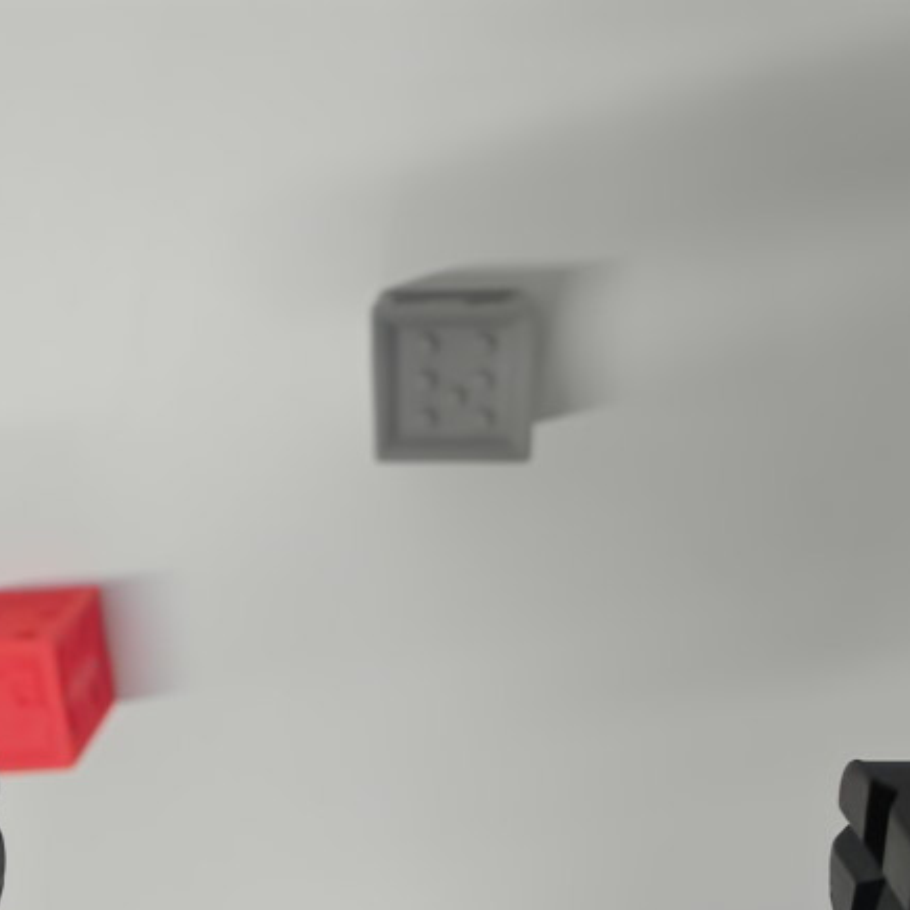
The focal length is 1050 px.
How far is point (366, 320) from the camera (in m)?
0.404
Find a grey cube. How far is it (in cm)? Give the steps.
Position in the image: (453, 349)
Edge pixels: (374, 373), (533, 373)
Size in pixels = 533 − 374 = 159 px
True size ≈ 5.4 cm
Depth = focal length × true size ÷ size in pixels = 1050 × 5.4 ÷ 159 = 35.7 cm
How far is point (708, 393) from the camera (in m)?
0.412
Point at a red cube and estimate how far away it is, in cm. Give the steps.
Position in the image: (13, 673)
Edge pixels: (5, 591), (17, 770)
Size in pixels = √((17 − 5)² + (770 − 591)²) = 179 px
True size ≈ 7.3 cm
Depth = focal length × true size ÷ size in pixels = 1050 × 7.3 ÷ 179 = 42.8 cm
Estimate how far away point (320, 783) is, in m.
0.461
